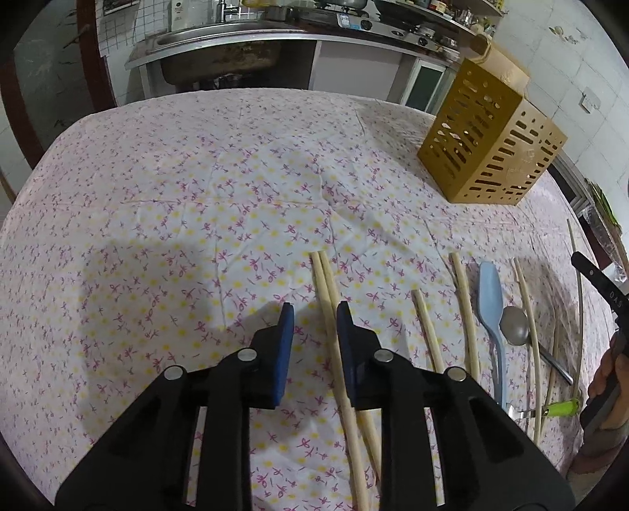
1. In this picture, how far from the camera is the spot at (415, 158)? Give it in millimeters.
About 235 mm
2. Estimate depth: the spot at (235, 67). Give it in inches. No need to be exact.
About 24 in
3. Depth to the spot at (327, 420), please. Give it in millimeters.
About 105 mm
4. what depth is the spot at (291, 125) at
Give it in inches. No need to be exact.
About 9 in
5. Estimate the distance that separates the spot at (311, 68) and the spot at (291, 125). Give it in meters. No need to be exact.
About 0.73 m
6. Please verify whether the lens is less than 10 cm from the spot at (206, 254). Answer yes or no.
No
